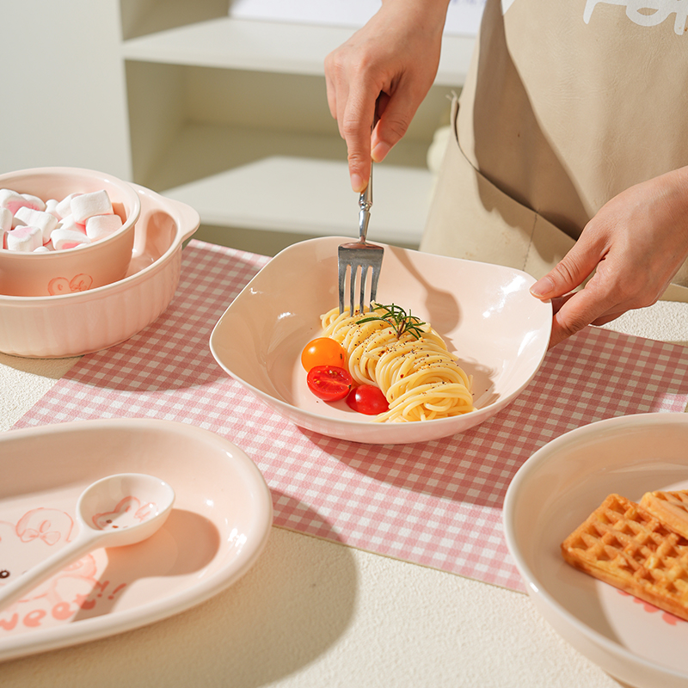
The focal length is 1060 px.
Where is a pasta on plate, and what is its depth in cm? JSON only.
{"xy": [401, 364], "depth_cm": 62.4}
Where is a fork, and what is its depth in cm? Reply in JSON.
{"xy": [359, 257], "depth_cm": 69.8}
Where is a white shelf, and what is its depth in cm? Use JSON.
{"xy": [269, 48], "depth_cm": 114.9}
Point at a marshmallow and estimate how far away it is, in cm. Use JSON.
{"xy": [38, 220], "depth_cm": 67.5}
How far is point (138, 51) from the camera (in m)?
1.15
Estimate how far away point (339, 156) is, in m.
1.35
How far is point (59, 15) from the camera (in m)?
1.16
